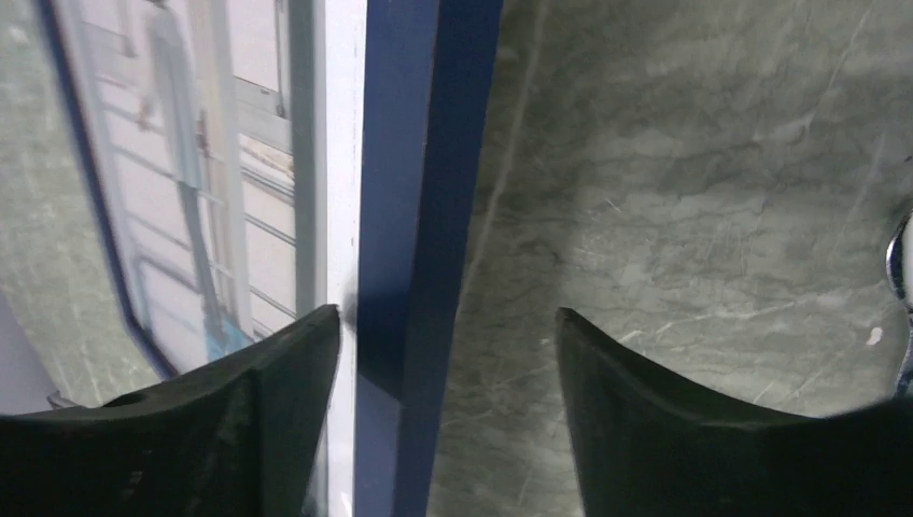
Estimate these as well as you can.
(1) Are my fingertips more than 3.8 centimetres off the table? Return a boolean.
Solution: true
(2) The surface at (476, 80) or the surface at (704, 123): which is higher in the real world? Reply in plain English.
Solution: It's the surface at (476, 80).
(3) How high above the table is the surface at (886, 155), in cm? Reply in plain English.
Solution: Its height is 0.0 centimetres.
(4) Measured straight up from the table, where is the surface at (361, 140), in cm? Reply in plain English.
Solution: It's 9.0 centimetres up.
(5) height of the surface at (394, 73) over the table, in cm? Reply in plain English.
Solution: Its height is 9.3 centimetres.
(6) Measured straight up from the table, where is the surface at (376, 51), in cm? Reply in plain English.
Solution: It's 9.0 centimetres up.
